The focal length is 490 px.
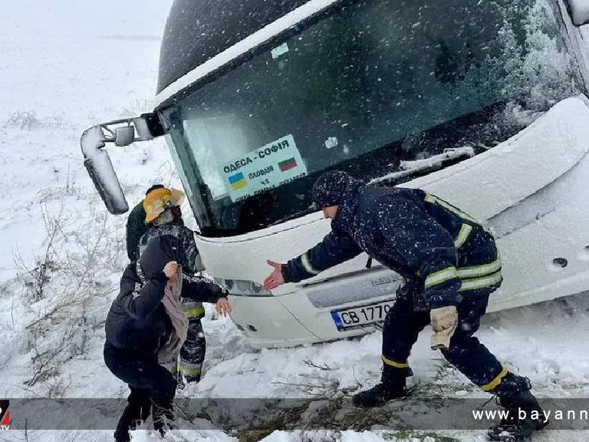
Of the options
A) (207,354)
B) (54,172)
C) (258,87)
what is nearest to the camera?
(258,87)

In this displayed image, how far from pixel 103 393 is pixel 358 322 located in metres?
2.28

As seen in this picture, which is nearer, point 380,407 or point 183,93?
point 380,407

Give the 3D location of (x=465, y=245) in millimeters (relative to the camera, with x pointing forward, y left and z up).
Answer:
(2525, -860, -126)

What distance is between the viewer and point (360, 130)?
3.11 m

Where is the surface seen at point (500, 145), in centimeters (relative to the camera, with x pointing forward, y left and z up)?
(282, -116, 43)

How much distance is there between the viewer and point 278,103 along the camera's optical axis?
10.7 ft

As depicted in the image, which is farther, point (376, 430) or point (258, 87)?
point (258, 87)

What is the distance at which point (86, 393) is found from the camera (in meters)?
4.11

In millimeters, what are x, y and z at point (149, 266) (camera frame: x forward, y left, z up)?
(3159, 931, -293)

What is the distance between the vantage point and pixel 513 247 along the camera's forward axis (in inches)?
117

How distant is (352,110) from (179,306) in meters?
1.76

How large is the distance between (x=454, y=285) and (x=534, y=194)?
1.01 meters

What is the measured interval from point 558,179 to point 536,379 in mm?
1180

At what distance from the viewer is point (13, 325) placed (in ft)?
15.6

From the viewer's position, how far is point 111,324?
321 centimetres

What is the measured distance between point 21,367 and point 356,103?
375cm

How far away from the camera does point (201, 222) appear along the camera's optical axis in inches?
153

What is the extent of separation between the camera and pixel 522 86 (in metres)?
2.86

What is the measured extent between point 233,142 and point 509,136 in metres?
1.75

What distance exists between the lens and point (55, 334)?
477cm

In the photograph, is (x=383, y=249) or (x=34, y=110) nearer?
(x=383, y=249)

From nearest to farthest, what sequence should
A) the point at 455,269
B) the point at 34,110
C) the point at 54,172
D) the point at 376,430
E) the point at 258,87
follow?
1. the point at 455,269
2. the point at 376,430
3. the point at 258,87
4. the point at 54,172
5. the point at 34,110
